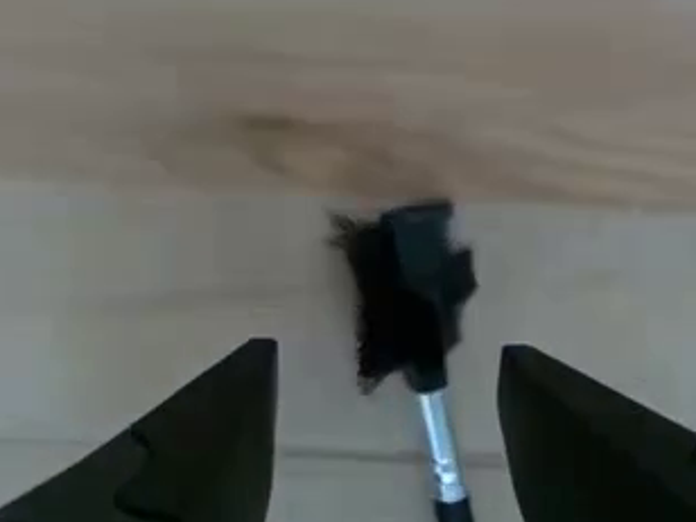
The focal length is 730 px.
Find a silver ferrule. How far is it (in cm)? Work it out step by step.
Position in the image: (435, 401)
Endpoints: (427, 394), (452, 500)
Apparent size = sqrt((452 - 427)^2 + (500 - 394)^2) = 109 px
Physical size: about 2.0 cm
Depth = focal length * physical size / apparent size = 730 * 2.0 / 109 = 13.4 cm
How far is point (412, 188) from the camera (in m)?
0.12
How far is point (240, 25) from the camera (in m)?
0.11
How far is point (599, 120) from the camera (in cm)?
11.7
